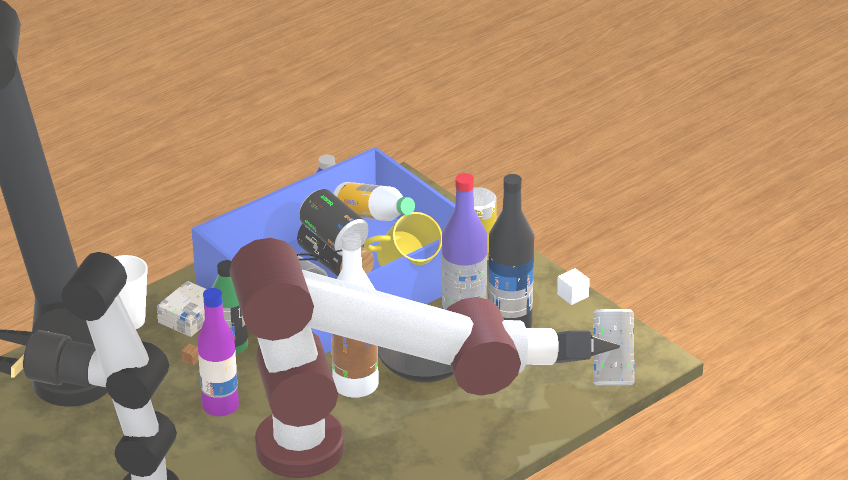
Tell me if the bottle near column 217, row 358 is beyond 7 metres from the camera. No.
distance from camera to the spot at column 277, row 448? A rough figure will do. Reply in plain English. Maybe 3.9 metres.
The box near column 183, row 309 is how far from the camera? A rough figure will do. Reply in plain English. About 4.1 metres.
Depth of the spot at column 214, row 233 from the viewer? A rough figure will do. Reply in plain English. 4.2 metres.
distance from camera to the spot at column 358, row 171? A rough figure will do. Reply in plain English. Around 4.4 metres.
